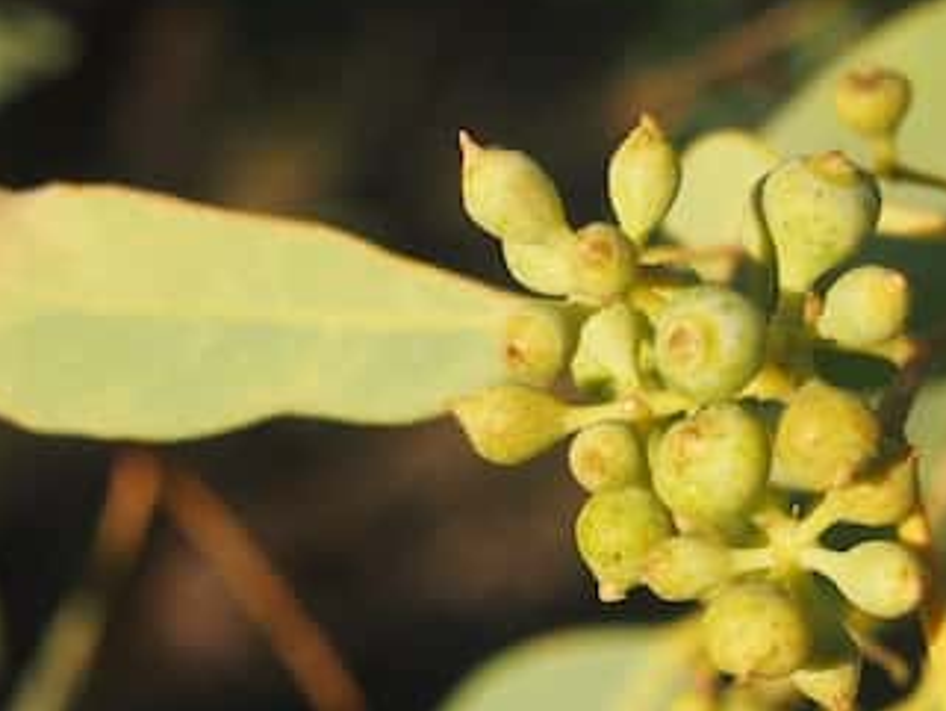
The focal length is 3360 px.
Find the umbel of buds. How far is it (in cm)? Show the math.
Pixel: (714, 396)
Endpoints: (614, 160), (844, 709)
Apparent span = √((844 − 614)² + (709 − 160)²) = 595 px
Actual span ≈ 3.0 cm
Depth = focal length × actual span / apparent span = 3360 × 3.0 / 595 = 16.9 cm
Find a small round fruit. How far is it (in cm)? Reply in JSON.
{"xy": [817, 216], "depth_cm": 17.1}
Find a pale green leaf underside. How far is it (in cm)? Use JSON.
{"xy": [142, 308], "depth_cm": 19.7}
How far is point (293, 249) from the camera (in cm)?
19.9
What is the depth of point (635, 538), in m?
0.168
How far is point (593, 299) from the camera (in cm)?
17.3
